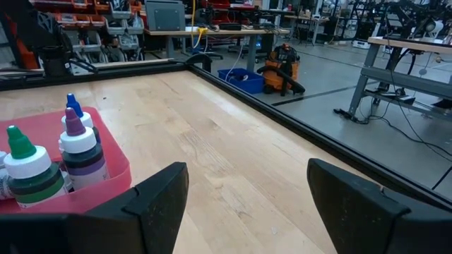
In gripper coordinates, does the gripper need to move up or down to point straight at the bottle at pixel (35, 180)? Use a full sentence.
For pointing at the bottle at pixel (35, 180), the required vertical shift in the end effector's frame is down.
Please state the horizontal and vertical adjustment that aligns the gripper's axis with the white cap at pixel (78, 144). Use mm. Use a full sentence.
In gripper coordinates, pointing the fingers straight at the white cap at pixel (78, 144) calls for a shift of 144 mm to the left and 29 mm down.
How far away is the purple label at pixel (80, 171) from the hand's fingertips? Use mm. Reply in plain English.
Straight-line range from the fingertips to the purple label at pixel (80, 171): 174 mm.
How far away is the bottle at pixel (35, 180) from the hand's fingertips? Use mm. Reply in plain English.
Straight-line range from the fingertips to the bottle at pixel (35, 180): 173 mm.
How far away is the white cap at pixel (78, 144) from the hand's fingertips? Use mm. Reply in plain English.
Straight-line range from the fingertips to the white cap at pixel (78, 144): 171 mm.
